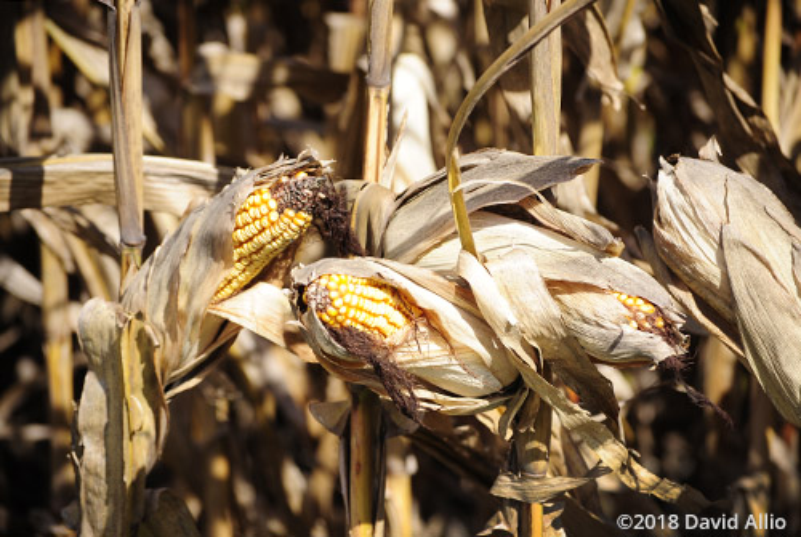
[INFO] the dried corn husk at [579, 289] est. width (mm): 80
